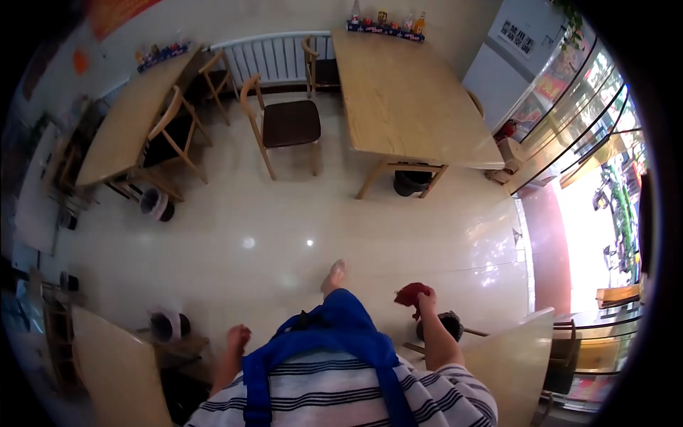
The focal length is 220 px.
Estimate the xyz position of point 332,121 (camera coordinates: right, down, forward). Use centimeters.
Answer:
(8.0, -80.4, 157.6)

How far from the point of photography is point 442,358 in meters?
0.353

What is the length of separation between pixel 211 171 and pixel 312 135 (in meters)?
0.851

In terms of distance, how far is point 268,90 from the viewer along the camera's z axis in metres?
1.685

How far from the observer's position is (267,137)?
44.80 inches

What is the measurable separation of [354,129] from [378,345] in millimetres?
736

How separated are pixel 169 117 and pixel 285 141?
680 mm

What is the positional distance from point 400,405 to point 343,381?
7.7cm

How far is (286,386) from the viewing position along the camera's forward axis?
0.665ft

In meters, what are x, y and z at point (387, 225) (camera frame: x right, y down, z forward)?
(0.473, 0.014, 1.533)

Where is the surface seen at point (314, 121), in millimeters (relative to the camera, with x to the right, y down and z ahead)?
(-41, -582, 1148)

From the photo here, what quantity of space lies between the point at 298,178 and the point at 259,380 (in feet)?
4.361

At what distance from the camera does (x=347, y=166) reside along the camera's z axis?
147.4 cm

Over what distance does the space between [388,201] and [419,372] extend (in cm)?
134.1

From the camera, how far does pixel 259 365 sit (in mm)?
222

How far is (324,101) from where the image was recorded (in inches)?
63.32

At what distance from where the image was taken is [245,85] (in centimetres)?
89.4

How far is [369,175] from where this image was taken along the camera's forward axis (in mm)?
1389
